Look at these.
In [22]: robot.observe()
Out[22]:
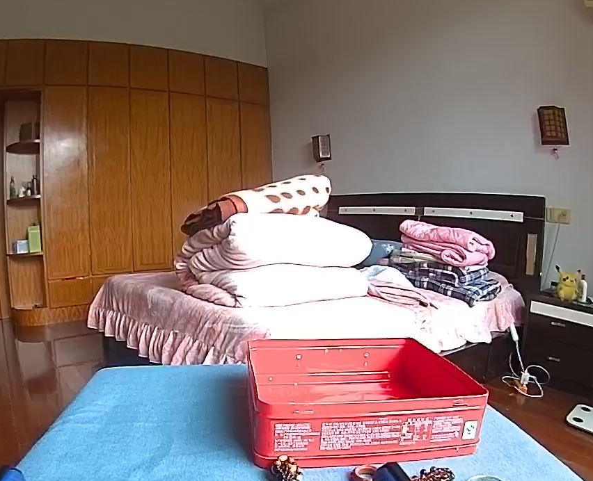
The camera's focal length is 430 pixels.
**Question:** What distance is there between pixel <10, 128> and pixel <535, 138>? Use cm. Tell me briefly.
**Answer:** 395 centimeters or so.

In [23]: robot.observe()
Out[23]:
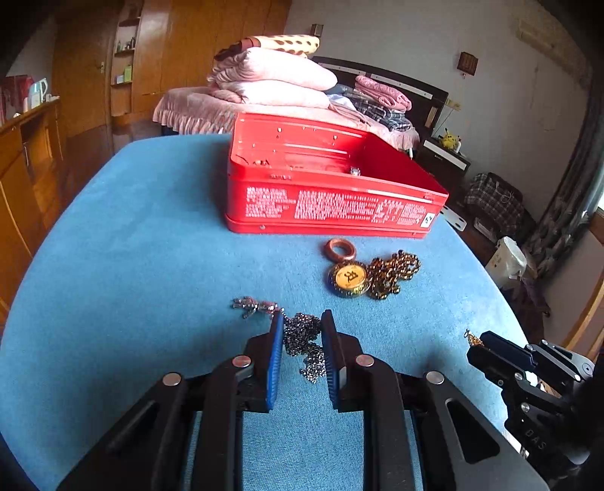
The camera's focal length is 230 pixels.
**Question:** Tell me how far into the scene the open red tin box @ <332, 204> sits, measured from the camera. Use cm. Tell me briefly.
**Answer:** Looks like 20 centimeters.

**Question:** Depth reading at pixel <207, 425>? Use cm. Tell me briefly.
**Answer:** Roughly 4 centimeters from the viewpoint.

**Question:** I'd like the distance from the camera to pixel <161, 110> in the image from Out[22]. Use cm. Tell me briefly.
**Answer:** It's 366 centimeters away.

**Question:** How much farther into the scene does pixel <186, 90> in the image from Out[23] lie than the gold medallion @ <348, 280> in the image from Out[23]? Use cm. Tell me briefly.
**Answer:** Just about 109 centimeters.

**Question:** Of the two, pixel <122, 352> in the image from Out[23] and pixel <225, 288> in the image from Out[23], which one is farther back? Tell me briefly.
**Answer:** The more distant is pixel <225, 288> in the image from Out[23].

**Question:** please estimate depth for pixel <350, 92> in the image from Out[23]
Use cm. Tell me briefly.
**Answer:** Around 154 centimeters.

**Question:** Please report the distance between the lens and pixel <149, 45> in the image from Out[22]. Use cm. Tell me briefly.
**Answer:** Around 358 centimeters.

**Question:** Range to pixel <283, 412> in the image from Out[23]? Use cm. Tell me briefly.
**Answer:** It's roughly 11 centimeters from the lens.

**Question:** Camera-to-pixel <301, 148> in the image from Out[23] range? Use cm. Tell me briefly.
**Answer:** That's 38 centimeters.

